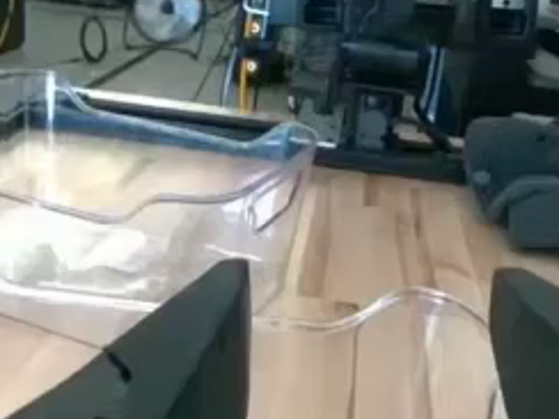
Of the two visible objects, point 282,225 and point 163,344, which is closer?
point 163,344

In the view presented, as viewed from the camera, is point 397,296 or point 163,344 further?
point 397,296

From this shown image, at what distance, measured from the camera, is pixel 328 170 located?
0.723 m

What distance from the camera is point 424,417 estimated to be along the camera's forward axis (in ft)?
1.274

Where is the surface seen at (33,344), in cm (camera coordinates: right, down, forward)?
(-13.6, 7.4, 42.2)

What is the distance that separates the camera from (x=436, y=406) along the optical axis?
0.397 m

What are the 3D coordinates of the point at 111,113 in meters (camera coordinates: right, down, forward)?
(-0.176, -0.102, 0.784)

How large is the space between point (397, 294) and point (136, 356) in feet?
1.442

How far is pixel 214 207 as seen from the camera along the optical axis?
61.3 centimetres

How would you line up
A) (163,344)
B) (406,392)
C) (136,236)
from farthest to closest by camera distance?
(136,236) > (406,392) > (163,344)

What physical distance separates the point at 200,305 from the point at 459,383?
0.356m

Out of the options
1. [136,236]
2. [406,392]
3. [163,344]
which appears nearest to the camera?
[163,344]

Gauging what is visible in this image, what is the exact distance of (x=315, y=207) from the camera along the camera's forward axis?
0.634 metres

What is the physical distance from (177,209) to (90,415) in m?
0.544

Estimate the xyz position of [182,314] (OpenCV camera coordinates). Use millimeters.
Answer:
(-11, 12, 87)

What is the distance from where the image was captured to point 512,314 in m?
0.098

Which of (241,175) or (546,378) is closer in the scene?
(546,378)

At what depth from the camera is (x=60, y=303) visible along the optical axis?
0.463 m

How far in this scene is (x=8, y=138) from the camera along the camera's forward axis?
0.728 meters

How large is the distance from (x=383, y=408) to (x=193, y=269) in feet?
0.587

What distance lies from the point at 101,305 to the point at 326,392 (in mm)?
152

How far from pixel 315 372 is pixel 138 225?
21.3 cm

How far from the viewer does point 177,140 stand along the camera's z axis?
2.431 feet
